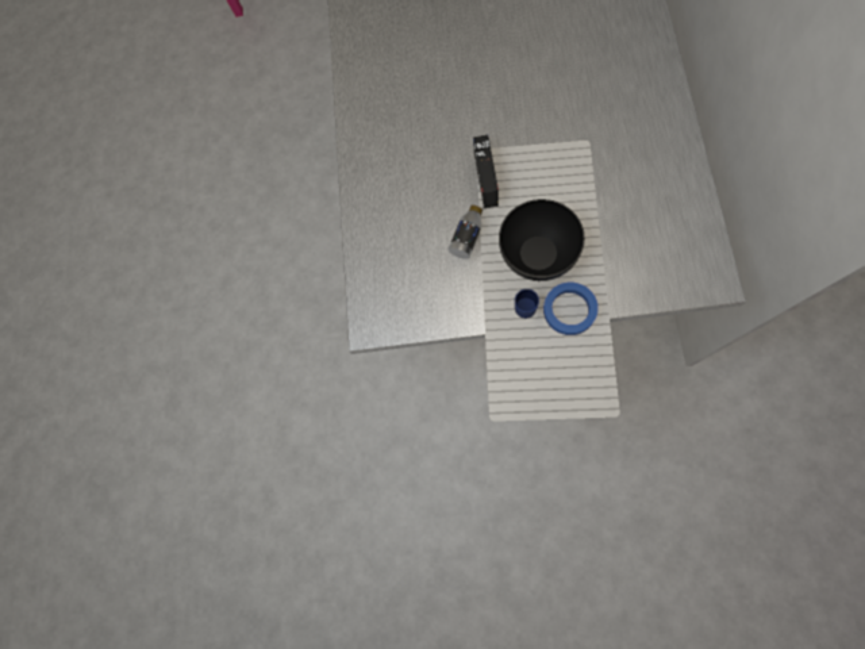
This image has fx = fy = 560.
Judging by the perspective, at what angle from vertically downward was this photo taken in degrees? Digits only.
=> 16
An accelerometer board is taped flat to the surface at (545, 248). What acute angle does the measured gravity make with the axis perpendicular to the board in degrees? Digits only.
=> 1
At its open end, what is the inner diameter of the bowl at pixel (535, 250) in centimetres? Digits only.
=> 17
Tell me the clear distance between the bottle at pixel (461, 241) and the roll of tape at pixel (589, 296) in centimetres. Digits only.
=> 18
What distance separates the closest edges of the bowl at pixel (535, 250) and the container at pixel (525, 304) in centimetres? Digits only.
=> 2
